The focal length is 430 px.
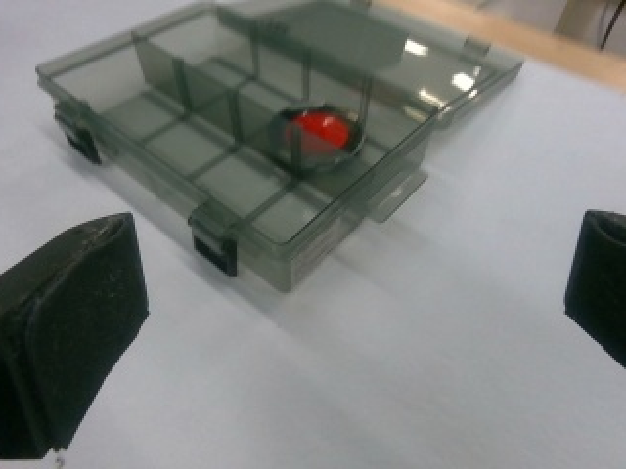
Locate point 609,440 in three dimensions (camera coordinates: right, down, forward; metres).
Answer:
(0.115, 0.080, 0.161)

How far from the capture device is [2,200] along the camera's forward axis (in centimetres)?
24.1

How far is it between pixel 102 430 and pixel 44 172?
163 millimetres

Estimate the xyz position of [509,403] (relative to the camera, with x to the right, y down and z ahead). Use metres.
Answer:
(0.080, 0.069, 0.171)

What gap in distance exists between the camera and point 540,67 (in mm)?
337

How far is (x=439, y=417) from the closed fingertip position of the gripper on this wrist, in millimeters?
95

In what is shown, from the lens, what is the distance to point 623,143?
0.908 ft

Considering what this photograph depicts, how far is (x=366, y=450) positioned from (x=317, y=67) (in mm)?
227

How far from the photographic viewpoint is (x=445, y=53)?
342 millimetres

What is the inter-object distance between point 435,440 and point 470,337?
5.0cm

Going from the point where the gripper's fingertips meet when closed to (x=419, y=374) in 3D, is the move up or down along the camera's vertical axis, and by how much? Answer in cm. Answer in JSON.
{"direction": "down", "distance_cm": 5.3}

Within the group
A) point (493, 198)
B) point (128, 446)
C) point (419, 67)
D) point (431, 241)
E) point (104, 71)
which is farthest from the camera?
point (419, 67)

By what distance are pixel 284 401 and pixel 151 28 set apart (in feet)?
0.835

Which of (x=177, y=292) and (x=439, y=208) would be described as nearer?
(x=177, y=292)

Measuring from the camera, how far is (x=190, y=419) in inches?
6.66

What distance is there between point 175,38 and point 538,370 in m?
0.302

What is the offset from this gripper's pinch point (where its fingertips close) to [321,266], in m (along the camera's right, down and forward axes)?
(-0.007, 0.010, 0.104)

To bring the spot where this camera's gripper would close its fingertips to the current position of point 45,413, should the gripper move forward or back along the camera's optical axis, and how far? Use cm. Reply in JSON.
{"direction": "back", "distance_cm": 5.4}

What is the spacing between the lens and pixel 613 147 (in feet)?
0.899

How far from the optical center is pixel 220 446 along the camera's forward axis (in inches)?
6.42

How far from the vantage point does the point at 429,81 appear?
12.55 inches

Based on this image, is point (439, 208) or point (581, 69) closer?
point (439, 208)

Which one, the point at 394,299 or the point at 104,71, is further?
the point at 104,71

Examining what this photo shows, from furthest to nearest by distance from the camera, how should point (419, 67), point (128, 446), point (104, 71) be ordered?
point (419, 67), point (104, 71), point (128, 446)

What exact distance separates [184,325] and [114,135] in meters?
0.105

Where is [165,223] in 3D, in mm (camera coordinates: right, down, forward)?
(-79, -6, 231)

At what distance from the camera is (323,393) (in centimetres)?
17.5
